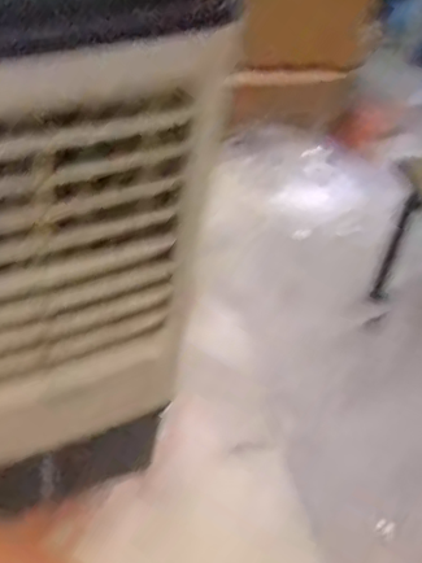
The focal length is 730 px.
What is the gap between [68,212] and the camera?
2.188 feet

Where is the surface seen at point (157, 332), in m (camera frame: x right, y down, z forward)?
(-0.066, 0.062, 0.884)

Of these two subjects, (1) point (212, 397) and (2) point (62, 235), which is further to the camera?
(1) point (212, 397)

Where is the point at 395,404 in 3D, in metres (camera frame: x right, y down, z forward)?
(0.357, 0.243, 1.511)

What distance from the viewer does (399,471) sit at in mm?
1474

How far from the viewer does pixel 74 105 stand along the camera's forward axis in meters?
0.585

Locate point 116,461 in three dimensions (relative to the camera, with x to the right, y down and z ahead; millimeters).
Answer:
(-135, 253, 1016)

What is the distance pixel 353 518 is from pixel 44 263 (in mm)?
883

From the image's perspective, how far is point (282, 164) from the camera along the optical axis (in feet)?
6.192

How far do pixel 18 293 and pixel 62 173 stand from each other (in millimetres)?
147

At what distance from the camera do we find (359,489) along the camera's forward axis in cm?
145.4

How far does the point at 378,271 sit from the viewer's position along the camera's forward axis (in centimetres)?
165.0

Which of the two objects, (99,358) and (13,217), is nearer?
(13,217)

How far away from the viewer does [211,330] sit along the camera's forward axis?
155.4 centimetres

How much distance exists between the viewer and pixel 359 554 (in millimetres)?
1284

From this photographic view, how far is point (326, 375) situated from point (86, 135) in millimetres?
1149

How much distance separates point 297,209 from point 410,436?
74.7 centimetres

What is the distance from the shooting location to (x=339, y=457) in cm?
147.8

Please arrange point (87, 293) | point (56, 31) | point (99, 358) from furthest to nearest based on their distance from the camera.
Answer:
point (99, 358)
point (87, 293)
point (56, 31)

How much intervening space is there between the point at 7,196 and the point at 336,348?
45.10 inches

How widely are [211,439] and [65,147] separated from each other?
0.922m

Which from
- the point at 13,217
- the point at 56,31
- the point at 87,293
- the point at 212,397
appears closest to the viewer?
the point at 56,31
